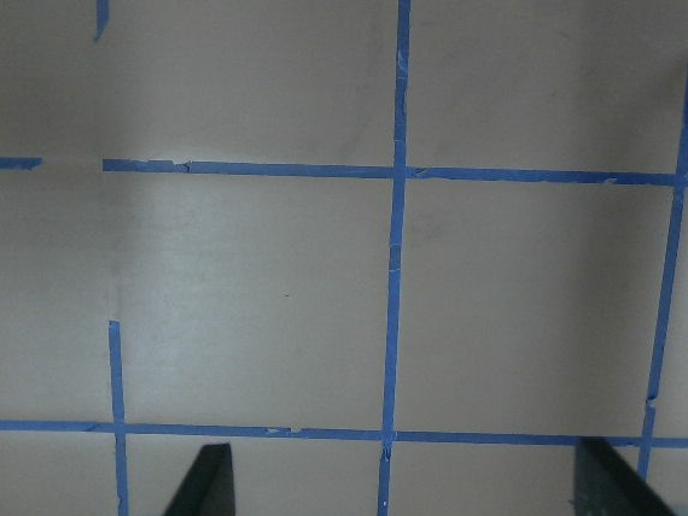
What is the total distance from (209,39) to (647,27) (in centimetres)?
35.6

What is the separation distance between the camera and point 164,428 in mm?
521

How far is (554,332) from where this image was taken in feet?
1.619

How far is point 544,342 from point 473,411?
0.089 meters

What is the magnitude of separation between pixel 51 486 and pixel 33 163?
0.301 m

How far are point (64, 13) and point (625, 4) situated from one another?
454 mm

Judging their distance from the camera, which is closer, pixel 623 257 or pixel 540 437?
pixel 623 257

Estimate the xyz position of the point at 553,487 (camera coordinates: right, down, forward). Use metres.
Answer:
(0.195, 0.214, 0.520)

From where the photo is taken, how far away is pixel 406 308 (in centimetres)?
49.4

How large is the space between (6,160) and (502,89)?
0.421 meters

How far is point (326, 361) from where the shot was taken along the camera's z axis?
0.505 m

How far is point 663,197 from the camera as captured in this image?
1.539ft

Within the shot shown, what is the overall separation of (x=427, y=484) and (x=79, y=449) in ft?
1.067

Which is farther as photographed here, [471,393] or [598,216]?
[471,393]

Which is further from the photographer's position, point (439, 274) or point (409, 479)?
point (409, 479)

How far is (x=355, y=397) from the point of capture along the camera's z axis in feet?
1.674

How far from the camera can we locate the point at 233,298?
49.7 centimetres

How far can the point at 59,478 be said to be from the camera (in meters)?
0.534

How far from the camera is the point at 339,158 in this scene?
0.472 m

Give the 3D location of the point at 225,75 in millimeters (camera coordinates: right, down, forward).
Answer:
(-98, -150, 462)

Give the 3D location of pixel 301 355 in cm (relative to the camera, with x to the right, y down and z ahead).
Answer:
(-3.8, 8.7, 50.4)
